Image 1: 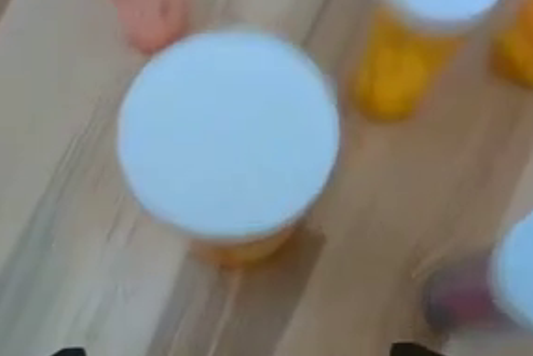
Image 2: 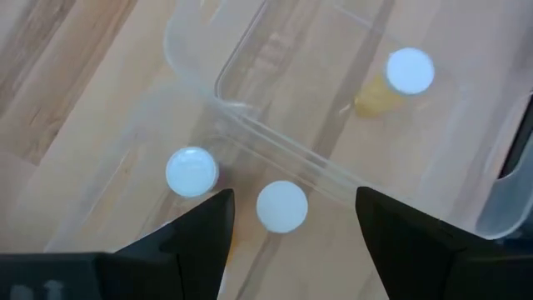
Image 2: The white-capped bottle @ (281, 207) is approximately 1.1 inches in width.
